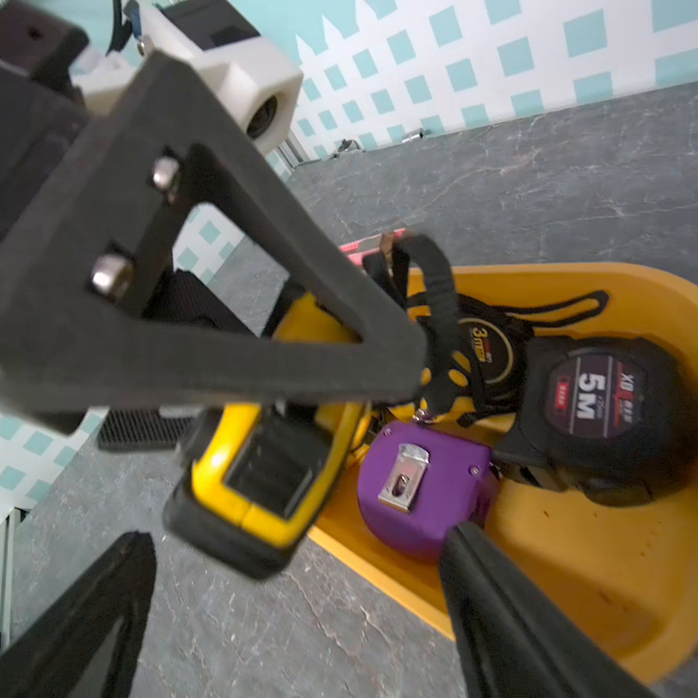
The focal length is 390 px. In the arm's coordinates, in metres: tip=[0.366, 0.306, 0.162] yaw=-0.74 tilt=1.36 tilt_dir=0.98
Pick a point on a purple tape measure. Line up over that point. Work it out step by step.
Purple tape measure: at (416, 489)
Where the gripper would land: (298, 560)
Offset right in the image ≈ -0.003 m
Offset up in the image ≈ 0.070 m
Image right, in the arm's axes = (cos(yaw), sin(yaw)) = (cos(-0.74), sin(-0.74)) = (0.738, -0.674)
Image up, in the arm's axes = (-sin(yaw), cos(yaw)) = (0.674, 0.738)
Move = offset right × image right + offset up × image up = -0.003 × (0.738, -0.674) + 0.070 × (0.674, 0.738) = (0.045, 0.054) m
Target = tip + move = (0.366, 0.306) + (0.045, 0.054) = (0.411, 0.360) m
Length of the move = √(0.045² + 0.054²) = 0.070 m
Already lined up (within 0.02 m)? 0.070 ≥ 0.02, so no
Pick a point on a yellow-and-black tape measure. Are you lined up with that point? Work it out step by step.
Yellow-and-black tape measure: at (260, 483)
Where the gripper would land: (298, 560)
Offset right in the image ≈ 0.008 m, after correcting for the viewing angle (in raw pixels, the point is left of the landing spot)
Offset up in the image ≈ 0.005 m
Image right, in the arm's axes = (cos(yaw), sin(yaw)) = (cos(-0.74), sin(-0.74)) = (0.738, -0.674)
Image up, in the arm's axes = (-sin(yaw), cos(yaw)) = (0.674, 0.738)
Move = offset right × image right + offset up × image up = 0.008 × (0.738, -0.674) + 0.005 × (0.674, 0.738) = (0.009, -0.002) m
Target = tip + move = (0.366, 0.306) + (0.009, -0.002) = (0.375, 0.304) m
Length of the move = √(0.009² + (-0.002)²) = 0.009 m
Lined up (within 0.02 m)? 0.009 < 0.02, so yes
